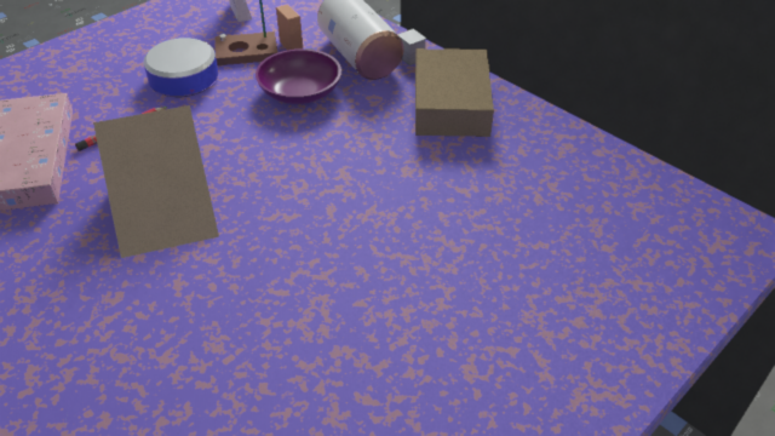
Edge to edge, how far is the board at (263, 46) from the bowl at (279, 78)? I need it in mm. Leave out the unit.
28
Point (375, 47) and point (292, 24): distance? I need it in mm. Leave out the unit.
123
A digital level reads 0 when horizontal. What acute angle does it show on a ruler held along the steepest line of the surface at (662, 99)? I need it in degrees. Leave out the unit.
90
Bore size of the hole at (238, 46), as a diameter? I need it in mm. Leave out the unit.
27
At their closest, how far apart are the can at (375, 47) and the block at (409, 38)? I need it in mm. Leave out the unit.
10
